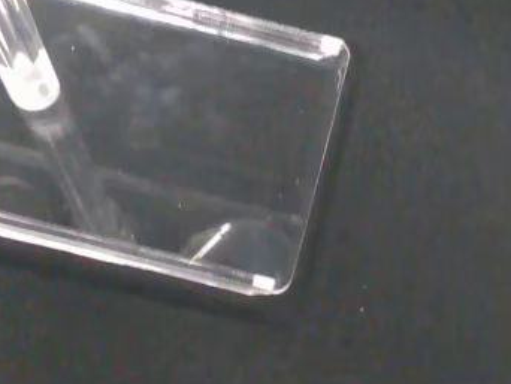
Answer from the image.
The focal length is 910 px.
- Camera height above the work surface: 0.288 meters
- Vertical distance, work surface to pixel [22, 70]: 0.030 meters
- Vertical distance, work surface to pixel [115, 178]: 0.000 meters
